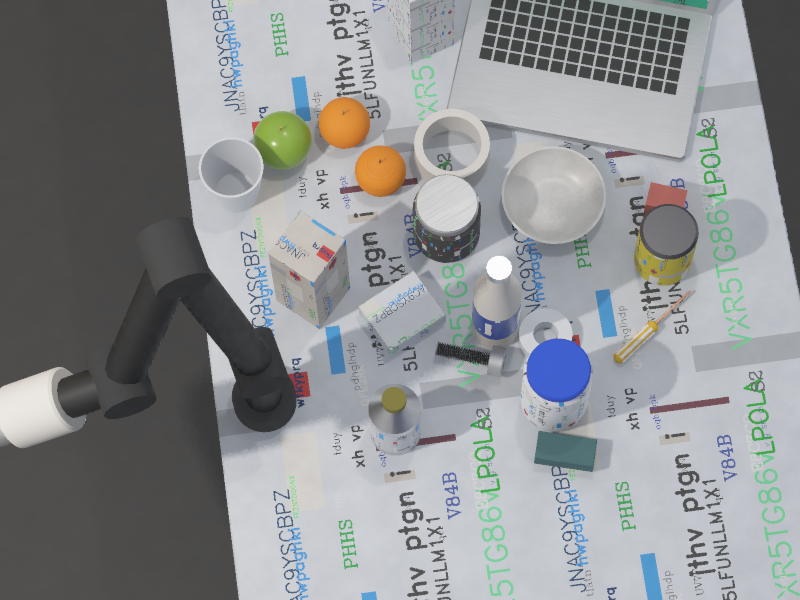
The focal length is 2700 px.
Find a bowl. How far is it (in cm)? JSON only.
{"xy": [553, 195], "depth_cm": 350.7}
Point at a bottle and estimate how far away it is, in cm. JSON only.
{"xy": [395, 419], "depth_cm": 329.2}
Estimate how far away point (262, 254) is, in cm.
349.0
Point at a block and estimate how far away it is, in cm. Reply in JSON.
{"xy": [565, 451], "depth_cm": 337.3}
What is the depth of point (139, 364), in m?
2.94
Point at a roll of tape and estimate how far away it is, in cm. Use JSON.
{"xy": [540, 321], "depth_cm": 343.7}
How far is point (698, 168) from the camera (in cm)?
352.0
